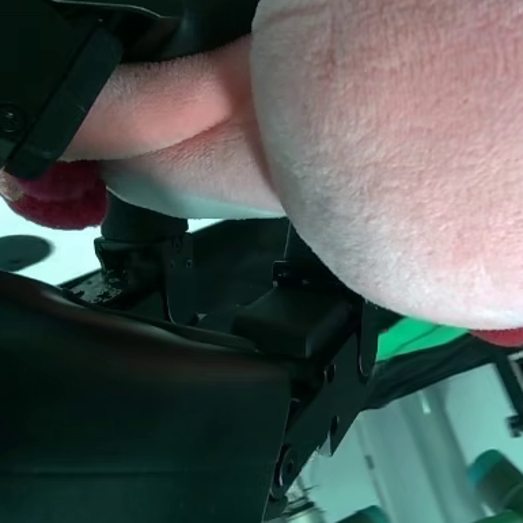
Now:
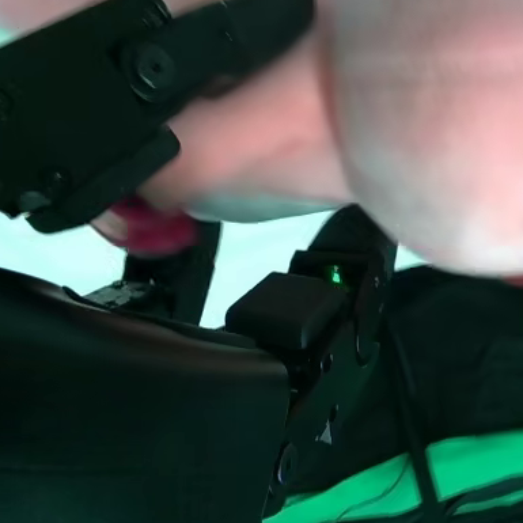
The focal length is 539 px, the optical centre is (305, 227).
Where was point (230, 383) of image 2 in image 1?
on the gripper
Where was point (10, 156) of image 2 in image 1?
on the gripper
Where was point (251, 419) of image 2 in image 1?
on the gripper
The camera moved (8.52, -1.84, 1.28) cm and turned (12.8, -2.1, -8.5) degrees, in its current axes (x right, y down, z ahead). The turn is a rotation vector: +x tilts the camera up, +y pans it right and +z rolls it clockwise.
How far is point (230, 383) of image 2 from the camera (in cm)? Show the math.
Match in image 1: it moves with the camera, so can't triangulate
Depth: about 7.3 cm
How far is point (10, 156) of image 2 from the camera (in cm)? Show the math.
Match in image 1: it moves with the camera, so can't triangulate
Depth: about 6.8 cm
